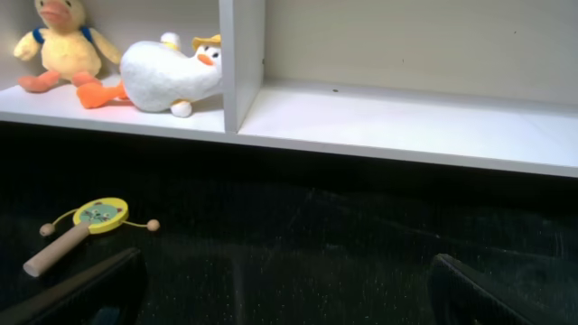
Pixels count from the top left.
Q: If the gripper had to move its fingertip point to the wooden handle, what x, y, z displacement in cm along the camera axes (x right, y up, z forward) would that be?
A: (-20.9, -4.8, 15.9)
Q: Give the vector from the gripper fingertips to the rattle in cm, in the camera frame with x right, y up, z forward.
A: (-19.3, -2.2, 20.5)
